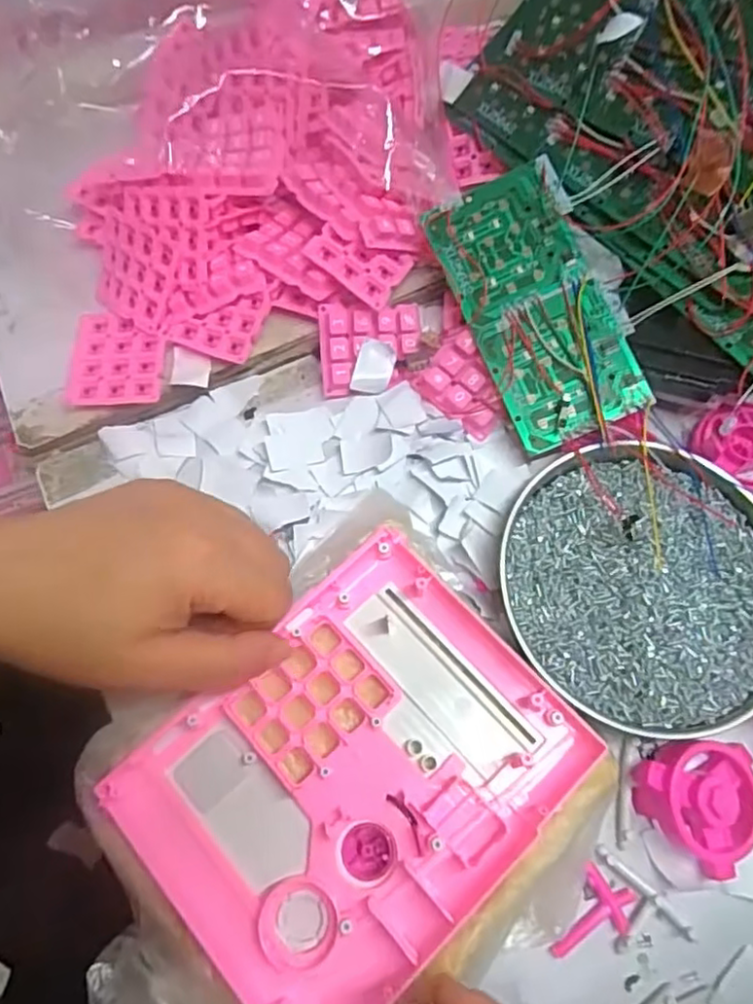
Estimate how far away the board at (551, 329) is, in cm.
34.2
